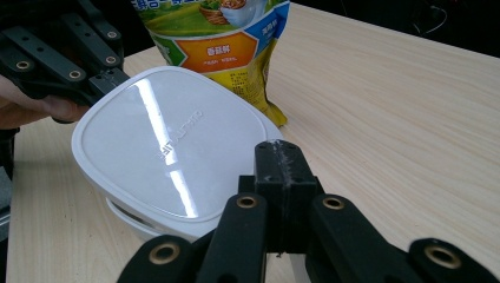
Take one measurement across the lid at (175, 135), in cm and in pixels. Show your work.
Real span ≈ 8.1 cm
Endpoints: (120, 204), (216, 84)
Apparent span = sqrt((216 - 120)^2 + (204 - 84)^2) = 154 px
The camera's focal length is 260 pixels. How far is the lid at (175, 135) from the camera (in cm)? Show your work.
Distance = focal length * real span / apparent span = 260 * 8.1 / 154 = 13.7 cm
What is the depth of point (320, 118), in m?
0.31
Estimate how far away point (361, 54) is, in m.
0.40
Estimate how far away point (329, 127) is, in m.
0.29
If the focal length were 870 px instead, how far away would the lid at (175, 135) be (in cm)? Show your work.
Distance = focal length * real span / apparent span = 870 * 8.1 / 154 = 45.8 cm
